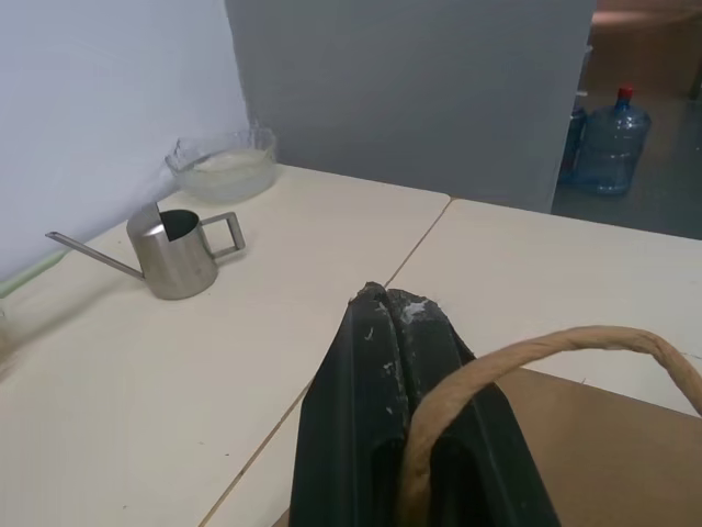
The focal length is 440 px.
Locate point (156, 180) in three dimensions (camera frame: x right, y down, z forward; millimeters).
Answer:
(-301, -133, 667)

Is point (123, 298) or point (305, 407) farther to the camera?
point (123, 298)

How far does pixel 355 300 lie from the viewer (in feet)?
0.279

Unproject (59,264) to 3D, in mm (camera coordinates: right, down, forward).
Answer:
(-359, -3, 528)

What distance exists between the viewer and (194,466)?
0.991ft

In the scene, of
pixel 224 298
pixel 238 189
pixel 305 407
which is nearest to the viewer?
pixel 305 407

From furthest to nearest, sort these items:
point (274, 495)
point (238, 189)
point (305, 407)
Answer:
point (238, 189), point (274, 495), point (305, 407)

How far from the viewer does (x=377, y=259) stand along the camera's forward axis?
481 millimetres

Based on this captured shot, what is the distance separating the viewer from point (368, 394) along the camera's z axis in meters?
0.061

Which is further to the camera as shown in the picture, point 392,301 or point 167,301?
point 167,301

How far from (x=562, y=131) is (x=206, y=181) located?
49.2 centimetres

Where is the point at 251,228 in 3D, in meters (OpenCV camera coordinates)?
(-0.128, -0.048, 0.561)

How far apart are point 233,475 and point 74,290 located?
32.0 cm

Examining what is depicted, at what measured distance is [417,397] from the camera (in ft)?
0.199

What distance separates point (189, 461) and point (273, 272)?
0.219 meters

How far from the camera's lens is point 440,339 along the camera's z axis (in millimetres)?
71

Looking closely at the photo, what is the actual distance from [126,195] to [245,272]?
11.00 inches

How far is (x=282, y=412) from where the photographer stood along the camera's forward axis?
1.091ft

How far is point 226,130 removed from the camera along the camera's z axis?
2.528 feet

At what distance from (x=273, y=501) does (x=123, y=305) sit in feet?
0.930

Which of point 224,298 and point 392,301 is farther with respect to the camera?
point 224,298

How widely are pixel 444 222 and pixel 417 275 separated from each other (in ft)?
0.365

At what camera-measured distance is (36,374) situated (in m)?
0.385
